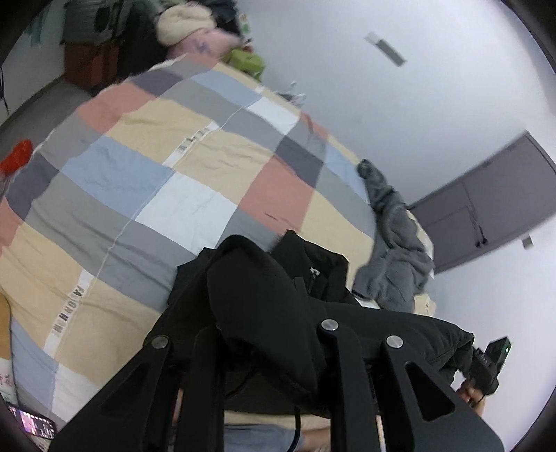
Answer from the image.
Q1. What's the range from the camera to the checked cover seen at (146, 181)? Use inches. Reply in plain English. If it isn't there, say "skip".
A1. The depth is 15.8 in.

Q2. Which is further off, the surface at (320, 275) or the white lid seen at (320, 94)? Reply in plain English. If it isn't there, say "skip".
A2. skip

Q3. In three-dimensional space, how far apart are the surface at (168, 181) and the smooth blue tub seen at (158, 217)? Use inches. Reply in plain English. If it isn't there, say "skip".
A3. skip

